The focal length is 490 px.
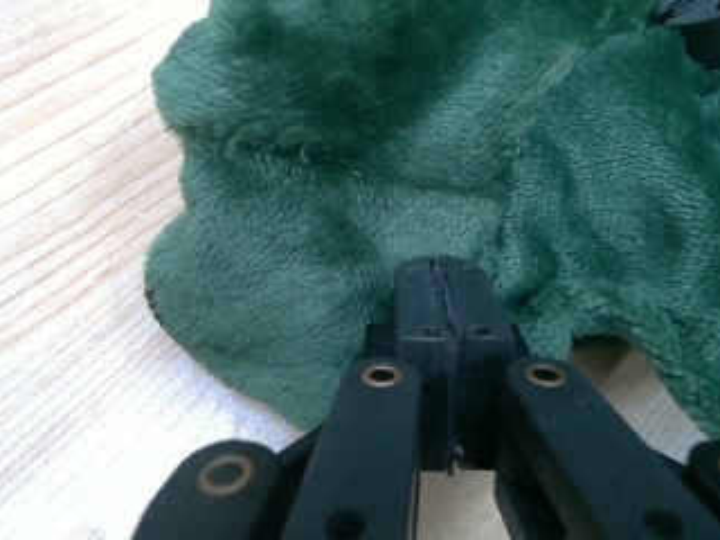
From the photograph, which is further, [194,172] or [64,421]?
[64,421]

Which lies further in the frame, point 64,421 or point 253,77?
point 64,421

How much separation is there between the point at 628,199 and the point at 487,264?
1.12 inches

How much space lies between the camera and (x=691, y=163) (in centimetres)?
8.2

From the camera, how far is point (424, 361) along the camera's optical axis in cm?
7.8

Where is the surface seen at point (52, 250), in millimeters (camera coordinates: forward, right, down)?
(134, -82, -5)

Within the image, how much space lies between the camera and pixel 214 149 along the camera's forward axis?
92 mm

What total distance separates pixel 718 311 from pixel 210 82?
98 millimetres

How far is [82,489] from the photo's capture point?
112 mm

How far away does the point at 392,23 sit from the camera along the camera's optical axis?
111mm

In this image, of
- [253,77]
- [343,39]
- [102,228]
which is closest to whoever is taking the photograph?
[253,77]

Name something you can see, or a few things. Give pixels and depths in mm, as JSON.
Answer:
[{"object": "cloth", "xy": [536, 178], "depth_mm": 106}]

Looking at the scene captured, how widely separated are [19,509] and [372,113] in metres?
0.119

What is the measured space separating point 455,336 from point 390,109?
63 mm

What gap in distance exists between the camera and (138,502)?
0.112 m

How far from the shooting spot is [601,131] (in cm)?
10.6

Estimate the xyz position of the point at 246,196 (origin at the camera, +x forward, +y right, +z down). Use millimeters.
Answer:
(94, -21, -14)

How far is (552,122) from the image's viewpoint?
0.111m
